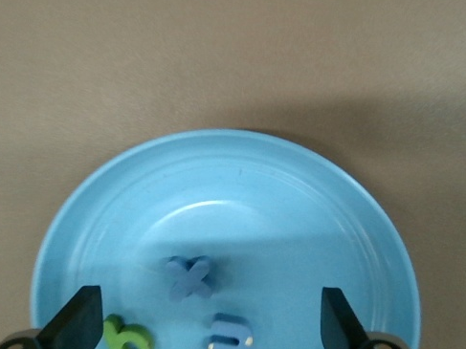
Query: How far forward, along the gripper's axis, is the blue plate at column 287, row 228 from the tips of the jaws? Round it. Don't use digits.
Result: four centimetres
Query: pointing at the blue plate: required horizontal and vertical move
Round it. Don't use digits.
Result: four centimetres to the right / three centimetres up
